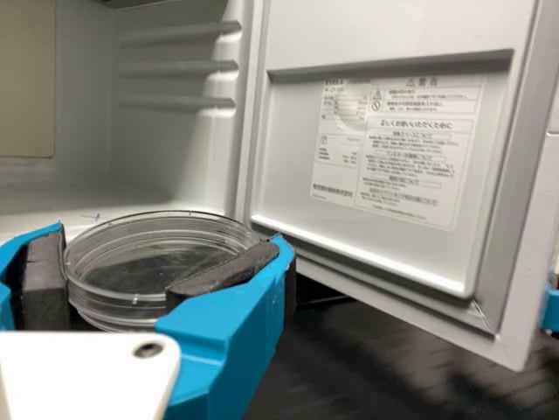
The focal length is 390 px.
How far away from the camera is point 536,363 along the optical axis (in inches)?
14.01

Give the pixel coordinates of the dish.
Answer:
(152, 258)

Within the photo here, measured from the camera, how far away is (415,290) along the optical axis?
0.31 meters

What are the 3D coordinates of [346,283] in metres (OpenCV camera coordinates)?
(0.066, 0.071, 0.366)

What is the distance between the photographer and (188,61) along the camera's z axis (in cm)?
51.2

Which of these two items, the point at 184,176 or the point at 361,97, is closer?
the point at 361,97

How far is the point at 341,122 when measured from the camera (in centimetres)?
36.1

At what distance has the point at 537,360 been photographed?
361mm

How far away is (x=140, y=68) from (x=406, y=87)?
1.375 feet

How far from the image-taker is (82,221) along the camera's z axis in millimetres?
402

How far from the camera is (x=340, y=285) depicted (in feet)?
1.22

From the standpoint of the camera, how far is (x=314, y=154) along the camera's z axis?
1.273 feet

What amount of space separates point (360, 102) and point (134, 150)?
0.39m

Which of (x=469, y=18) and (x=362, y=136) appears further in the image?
(x=362, y=136)

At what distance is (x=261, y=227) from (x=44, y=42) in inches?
16.25

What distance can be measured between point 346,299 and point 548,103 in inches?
11.16

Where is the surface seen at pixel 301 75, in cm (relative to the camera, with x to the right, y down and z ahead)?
(2.6, -13.2, 39.5)
